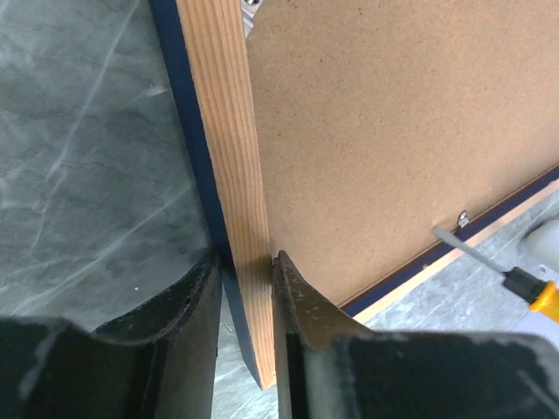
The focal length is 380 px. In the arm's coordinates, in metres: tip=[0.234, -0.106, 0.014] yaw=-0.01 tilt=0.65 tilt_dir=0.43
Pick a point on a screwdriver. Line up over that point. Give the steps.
Screwdriver: at (548, 301)
Where the gripper would land: (248, 256)
Error right in the image ≈ 0.134 m
Error up in the image ≈ -0.046 m
Image right, in the arm's axes = (cos(yaw), sin(yaw)) = (cos(-0.01), sin(-0.01)) = (1.000, -0.010)
Image up, in the arm's axes = (-sin(yaw), cos(yaw)) = (0.010, 1.000)
Move = error right × image right + error up × image up = 0.134 × (1.000, -0.010) + (-0.046) × (0.010, 1.000) = (0.134, -0.047) m
Target = tip + move = (0.234, -0.106) + (0.134, -0.047) = (0.368, -0.153) m
Distance to move = √(0.134² + (-0.047)²) = 0.142 m
Lined up before moving (within 0.02 m)? 0.142 ≥ 0.02, so no
